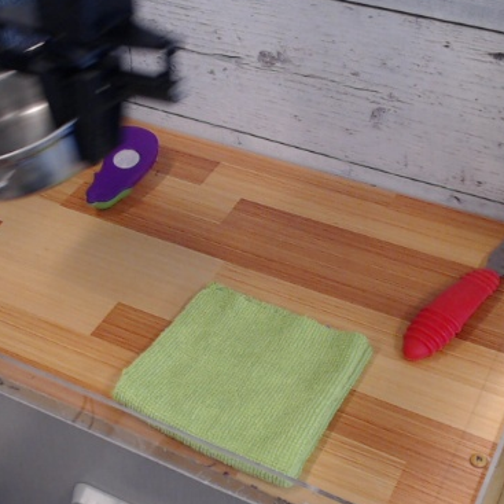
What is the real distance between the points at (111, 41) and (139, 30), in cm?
1.8
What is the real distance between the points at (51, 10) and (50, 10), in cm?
0.1
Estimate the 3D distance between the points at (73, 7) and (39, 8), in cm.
1.9
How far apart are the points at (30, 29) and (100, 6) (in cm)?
3.6
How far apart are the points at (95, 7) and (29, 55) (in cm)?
5.2
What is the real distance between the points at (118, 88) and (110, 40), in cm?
2.4
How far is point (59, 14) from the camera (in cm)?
37.3
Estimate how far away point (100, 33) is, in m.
0.381
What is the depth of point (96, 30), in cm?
37.8
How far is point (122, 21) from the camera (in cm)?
39.3
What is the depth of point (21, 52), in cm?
40.9
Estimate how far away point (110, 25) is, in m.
0.387
